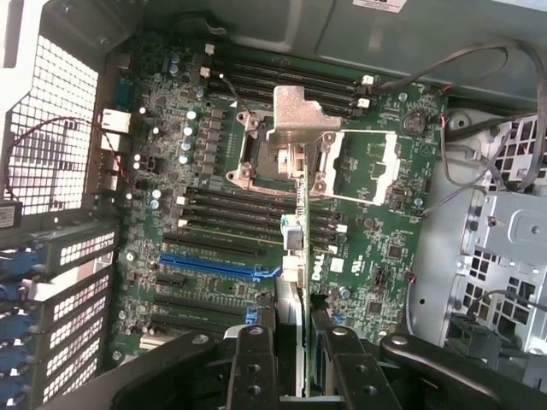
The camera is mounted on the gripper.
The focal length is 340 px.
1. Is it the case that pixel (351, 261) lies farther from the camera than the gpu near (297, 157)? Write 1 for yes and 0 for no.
1
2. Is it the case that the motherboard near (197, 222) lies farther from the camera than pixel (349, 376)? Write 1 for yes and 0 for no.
1
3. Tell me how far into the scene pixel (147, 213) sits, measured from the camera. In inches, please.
Somewhere near 12.5 in.
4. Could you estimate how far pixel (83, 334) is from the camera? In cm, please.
27.8 cm.
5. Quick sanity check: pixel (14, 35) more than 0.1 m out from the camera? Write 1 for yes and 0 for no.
1
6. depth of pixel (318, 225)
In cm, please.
Roughly 32.1 cm.
